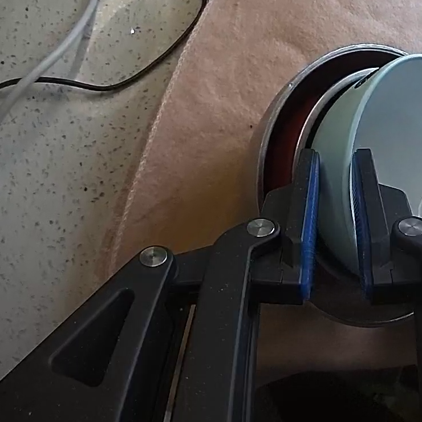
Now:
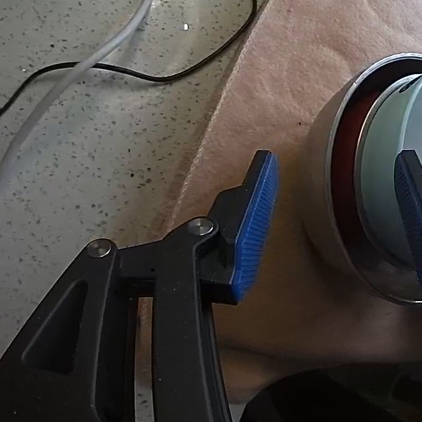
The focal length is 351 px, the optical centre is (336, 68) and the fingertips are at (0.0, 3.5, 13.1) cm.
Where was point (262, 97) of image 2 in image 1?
[207, 101]
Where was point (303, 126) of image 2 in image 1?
[255, 130]
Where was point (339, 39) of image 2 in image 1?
[294, 31]
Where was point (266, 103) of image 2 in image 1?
[212, 108]
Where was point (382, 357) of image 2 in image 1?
[362, 364]
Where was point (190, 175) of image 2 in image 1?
[133, 190]
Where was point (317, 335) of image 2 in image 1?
[292, 343]
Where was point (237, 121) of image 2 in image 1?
[181, 130]
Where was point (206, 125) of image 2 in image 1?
[148, 136]
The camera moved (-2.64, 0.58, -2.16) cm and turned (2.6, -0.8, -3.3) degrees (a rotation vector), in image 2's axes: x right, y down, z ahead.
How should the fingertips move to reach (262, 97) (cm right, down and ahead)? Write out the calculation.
In image 1: (207, 101)
Lens distortion: too large to triangulate
Depth ≈ 21.1 cm
Right of the camera = (x - centre x) × depth / focal length = (262 - 336) × 21.1 / 351 = -4.4 cm
Down from the camera = (y - centre y) × depth / focal length = (97 - 68) × 21.1 / 351 = 1.7 cm
From the fingertips = (right, down, depth) - fingertips = (-4.4, 1.7, 21.1) - (0.0, 3.5, 13.1) = (-4.4, -1.8, 8.0) cm
If I closed now, would that point be between the fingertips? no
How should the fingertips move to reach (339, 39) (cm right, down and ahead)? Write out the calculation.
In image 1: (294, 31)
Lens distortion: small
Without the rotation = (294, 31) rotated by (-2.6, 0.8, 3.3) degrees = (301, 45)
Parallax in x = 301 - 339 = -38 px
Pixels from centre = 301 - 336 = -35 px
Depth = (focal length × move right - pixels from centre × move ahead) / parallax = (351 × (-2.64) - (-35) × (-2.16)) / (-38) = (-926.64 - 75.6) / (-38) = -1002.24 / (-38) = 26.4 cm
Right of the camera = (x - centre x) × depth / focal length = (339 - 336) × 26.4 / 351 = 0.2 cm
Down from the camera = (y - centre y) × depth / focal length = (39 - 68) × 26.4 / 351 = -2.2 cm
From the fingertips = (right, down, depth) - fingertips = (0.2, -2.2, 26.4) - (0.0, 3.5, 13.1) = (0.2, -5.7, 13.3) cm
If I closed now, would that point be between the fingertips? no
